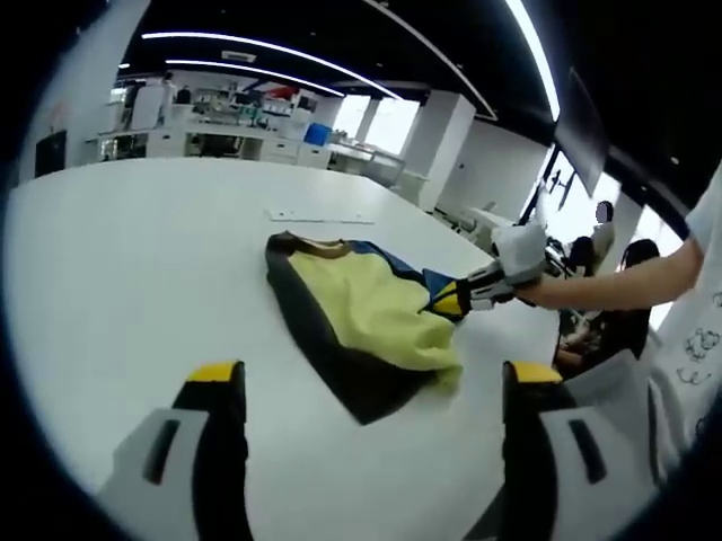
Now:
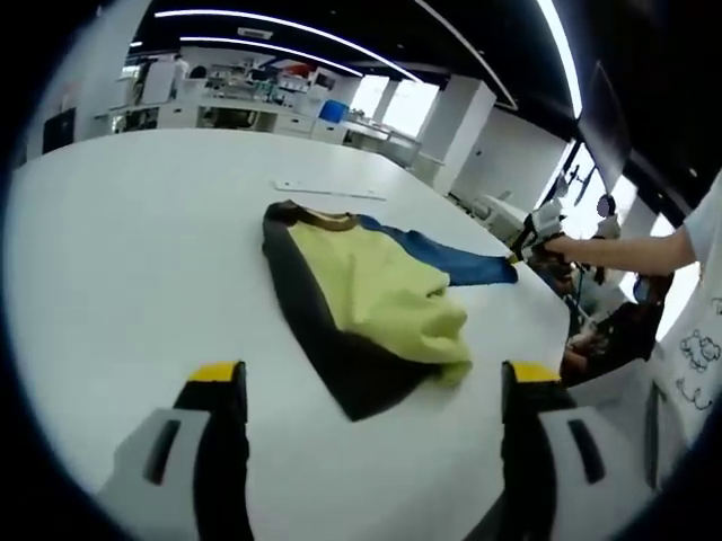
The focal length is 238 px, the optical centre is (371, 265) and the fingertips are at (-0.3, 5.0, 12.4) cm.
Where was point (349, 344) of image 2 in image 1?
[352, 358]
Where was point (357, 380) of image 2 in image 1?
[362, 389]
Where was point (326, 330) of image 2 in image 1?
[331, 347]
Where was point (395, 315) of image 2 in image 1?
[390, 330]
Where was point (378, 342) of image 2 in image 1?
[378, 355]
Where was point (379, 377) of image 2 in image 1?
[382, 384]
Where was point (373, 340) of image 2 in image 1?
[374, 354]
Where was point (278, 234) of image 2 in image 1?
[280, 265]
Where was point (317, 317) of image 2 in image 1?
[322, 336]
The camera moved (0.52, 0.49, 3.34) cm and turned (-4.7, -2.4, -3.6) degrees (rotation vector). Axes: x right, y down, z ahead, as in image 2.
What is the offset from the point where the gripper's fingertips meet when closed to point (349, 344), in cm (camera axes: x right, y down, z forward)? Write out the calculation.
Same point in image 1: (352, 358)
Lens distortion: small
Corrected for the turn = (352, 358) rotated by (4.7, 2.4, 3.6) degrees = (357, 335)
Disparity in y = 335 − 344 = -9 px, too small to triangulate
Estimated depth ≈ 20.2 cm
Right of the camera ≈ -2.0 cm
Down from the camera ≈ 7.0 cm
Offset = (right, down, depth) − fingertips = (-2.0, 7.0, 20.2) − (-0.3, 5.0, 12.4) = (-1.7, 2.0, 7.8) cm
Would the fingertips close on that exact spot? no
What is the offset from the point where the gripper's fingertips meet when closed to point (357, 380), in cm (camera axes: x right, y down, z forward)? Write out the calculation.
Same point in image 1: (362, 389)
Lens distortion: too large to triangulate
Estimated depth ≈ 18.9 cm
Right of the camera ≈ -1.3 cm
Down from the camera ≈ 10.0 cm
Offset = (right, down, depth) − fingertips = (-1.3, 10.0, 18.9) − (-0.3, 5.0, 12.4) = (-1.0, 5.0, 6.5) cm
Would the fingertips close on that exact spot? no
